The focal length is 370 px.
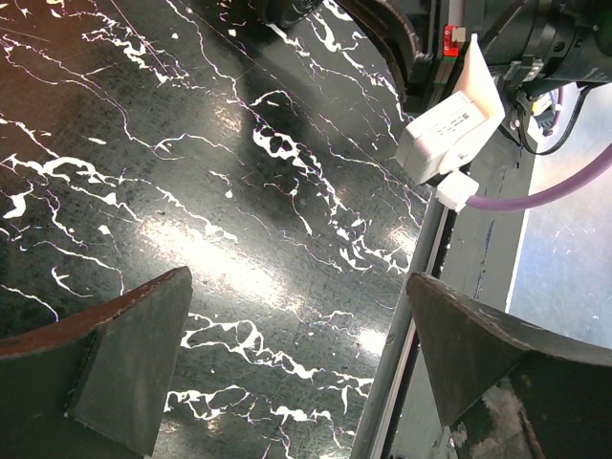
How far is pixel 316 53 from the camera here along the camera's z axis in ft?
1.15

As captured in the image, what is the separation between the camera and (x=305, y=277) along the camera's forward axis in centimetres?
31.7

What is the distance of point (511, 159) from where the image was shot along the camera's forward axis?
1.624ft

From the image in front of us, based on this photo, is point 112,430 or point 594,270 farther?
point 594,270

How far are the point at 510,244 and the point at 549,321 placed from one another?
0.13m

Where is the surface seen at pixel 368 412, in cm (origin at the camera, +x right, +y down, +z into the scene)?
(5.6, 16.3, 33.6)

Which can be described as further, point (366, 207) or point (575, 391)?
point (366, 207)

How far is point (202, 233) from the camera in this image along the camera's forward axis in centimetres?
27.6

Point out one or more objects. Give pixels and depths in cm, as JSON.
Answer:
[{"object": "red tag", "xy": [448, 46], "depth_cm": 20.4}]

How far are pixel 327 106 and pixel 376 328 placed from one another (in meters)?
0.21

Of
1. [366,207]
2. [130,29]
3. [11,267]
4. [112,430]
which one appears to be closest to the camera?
[112,430]

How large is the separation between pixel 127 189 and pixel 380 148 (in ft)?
0.79

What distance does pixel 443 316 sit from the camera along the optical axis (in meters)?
0.12

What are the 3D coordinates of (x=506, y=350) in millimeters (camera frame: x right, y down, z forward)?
(44, 26, 81)

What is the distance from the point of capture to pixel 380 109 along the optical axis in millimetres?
384

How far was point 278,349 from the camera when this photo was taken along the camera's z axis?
29.8cm

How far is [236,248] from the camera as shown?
0.947 feet

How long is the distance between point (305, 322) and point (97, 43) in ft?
0.84
